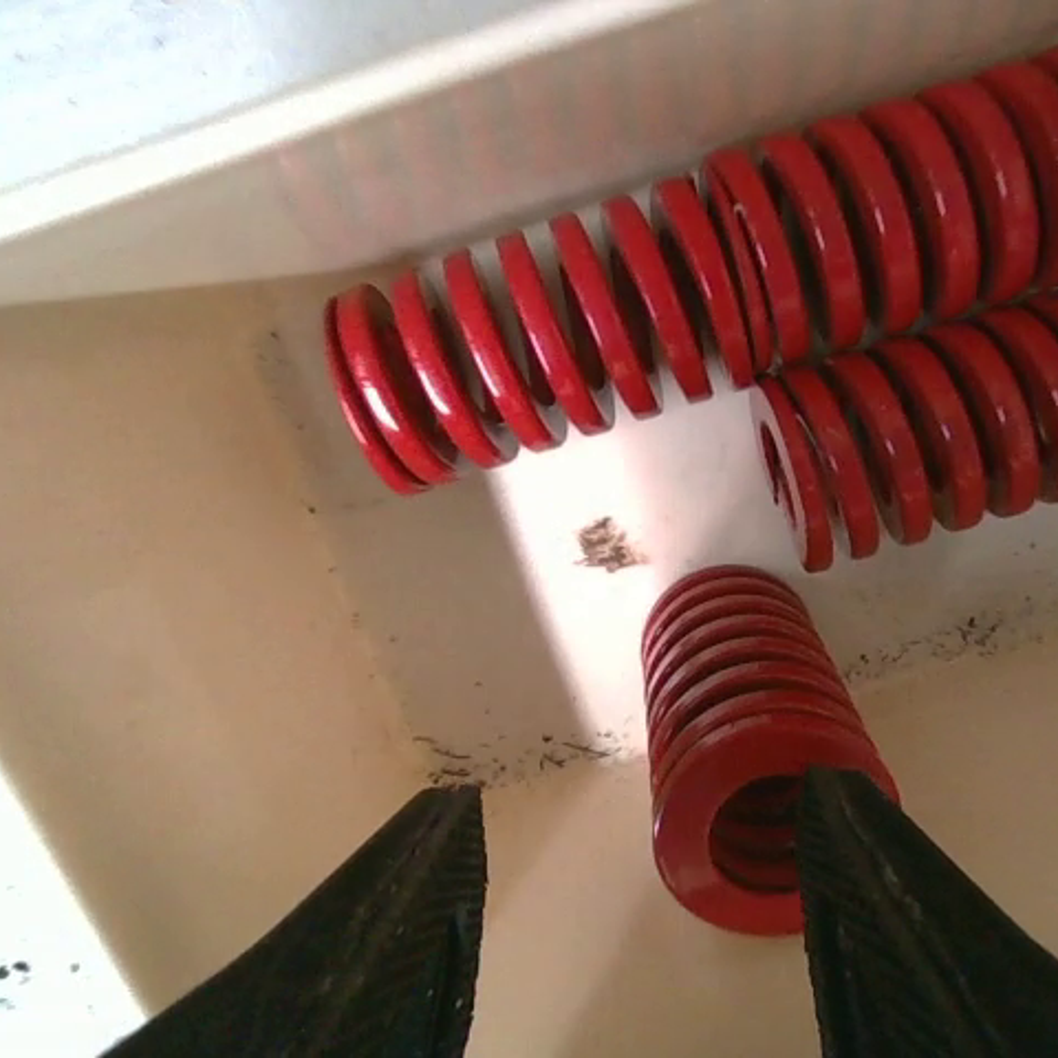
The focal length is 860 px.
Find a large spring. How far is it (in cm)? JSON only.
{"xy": [900, 214], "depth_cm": 10.1}
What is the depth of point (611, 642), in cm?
14.6
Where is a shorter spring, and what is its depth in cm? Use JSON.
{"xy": [1043, 397], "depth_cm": 10.9}
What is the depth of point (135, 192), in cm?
6.6
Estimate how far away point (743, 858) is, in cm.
10.2
